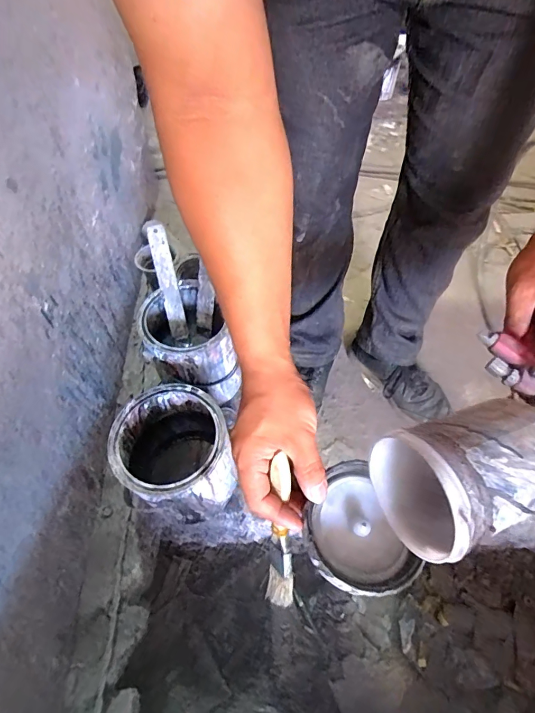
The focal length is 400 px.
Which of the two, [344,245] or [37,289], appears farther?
[344,245]

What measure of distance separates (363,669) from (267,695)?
7.31 inches

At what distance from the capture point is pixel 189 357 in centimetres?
66.2

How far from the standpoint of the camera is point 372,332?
775 mm

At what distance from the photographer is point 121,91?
941 millimetres

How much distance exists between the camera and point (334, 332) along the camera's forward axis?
773 millimetres

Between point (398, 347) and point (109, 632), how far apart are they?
2.197 feet

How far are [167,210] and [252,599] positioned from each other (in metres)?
1.043

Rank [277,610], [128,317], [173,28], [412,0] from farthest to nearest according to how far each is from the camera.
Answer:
[128,317]
[277,610]
[412,0]
[173,28]

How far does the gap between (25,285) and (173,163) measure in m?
0.323

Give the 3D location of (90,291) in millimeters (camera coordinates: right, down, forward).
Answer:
(-321, -117, 728)

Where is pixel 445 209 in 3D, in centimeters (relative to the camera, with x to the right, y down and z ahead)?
(23.7, -19.5, 53.6)

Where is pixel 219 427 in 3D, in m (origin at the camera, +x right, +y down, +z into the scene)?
(-0.070, 0.102, 0.585)

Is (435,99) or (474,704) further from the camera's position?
(474,704)

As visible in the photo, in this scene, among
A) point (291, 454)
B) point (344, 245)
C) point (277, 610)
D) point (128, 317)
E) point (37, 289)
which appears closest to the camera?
point (291, 454)

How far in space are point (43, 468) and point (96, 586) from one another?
0.245m

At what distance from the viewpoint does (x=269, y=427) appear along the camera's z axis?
311 mm

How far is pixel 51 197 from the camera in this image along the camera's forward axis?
59.3cm

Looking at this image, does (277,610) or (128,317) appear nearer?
(277,610)

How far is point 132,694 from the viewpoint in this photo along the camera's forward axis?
613mm

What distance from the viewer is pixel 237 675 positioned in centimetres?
78.1

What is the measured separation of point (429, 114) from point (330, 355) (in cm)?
41.0

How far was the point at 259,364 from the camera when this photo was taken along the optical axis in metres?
0.324
